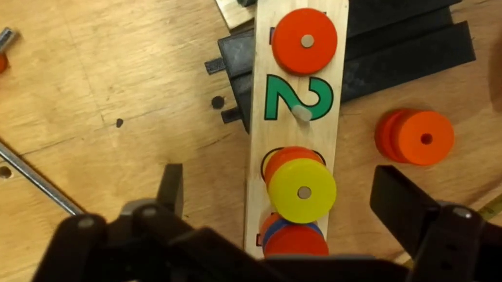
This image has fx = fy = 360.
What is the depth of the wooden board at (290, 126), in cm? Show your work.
Physical size ≈ 5.3 cm
Edge pixels: (251, 124), (337, 129)
Size in pixels = √((337 - 251)² + (129 - 124)²) = 86 px
Distance = focal length × physical size / size in pixels = 360 × 5.3 / 86 = 22.2 cm
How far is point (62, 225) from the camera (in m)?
0.106
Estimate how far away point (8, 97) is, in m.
0.246
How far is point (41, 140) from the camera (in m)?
0.250
